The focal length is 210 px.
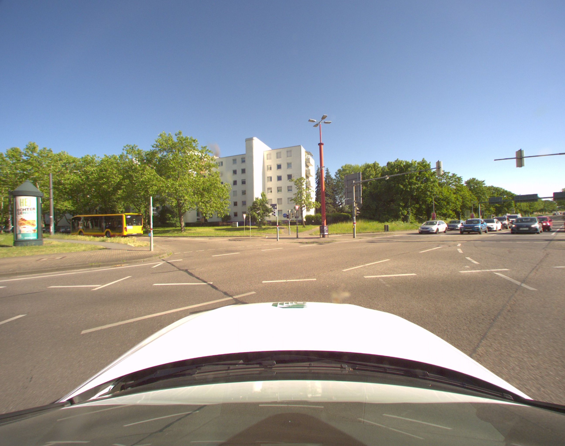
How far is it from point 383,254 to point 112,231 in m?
33.1

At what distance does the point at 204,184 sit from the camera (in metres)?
34.9

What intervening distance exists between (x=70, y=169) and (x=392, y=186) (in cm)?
6015

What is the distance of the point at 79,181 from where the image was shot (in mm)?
33593

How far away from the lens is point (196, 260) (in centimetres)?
1010

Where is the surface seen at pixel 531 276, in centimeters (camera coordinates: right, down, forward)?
(620, 136, 535)

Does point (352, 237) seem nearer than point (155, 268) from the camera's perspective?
No

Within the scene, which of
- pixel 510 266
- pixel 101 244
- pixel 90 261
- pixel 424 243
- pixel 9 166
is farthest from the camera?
pixel 9 166

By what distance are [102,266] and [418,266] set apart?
41.1 ft

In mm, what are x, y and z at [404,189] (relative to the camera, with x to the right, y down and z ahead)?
(20498, -5502, 36584)

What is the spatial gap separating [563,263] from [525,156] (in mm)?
12266

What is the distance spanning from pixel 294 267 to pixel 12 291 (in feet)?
25.9

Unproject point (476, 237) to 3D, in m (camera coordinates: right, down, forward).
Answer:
(14.87, 1.21, 16.55)

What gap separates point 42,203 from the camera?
17675mm

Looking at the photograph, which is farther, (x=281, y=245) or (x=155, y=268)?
(x=281, y=245)

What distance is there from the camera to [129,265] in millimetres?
9469

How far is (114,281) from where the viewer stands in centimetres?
649

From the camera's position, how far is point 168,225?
188 feet

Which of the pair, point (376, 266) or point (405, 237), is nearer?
point (376, 266)

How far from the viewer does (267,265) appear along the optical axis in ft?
26.5

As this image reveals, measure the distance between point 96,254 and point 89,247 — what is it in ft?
16.3

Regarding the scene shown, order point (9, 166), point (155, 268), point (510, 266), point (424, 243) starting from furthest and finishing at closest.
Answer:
point (9, 166)
point (424, 243)
point (155, 268)
point (510, 266)

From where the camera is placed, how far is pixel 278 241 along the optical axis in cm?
1926
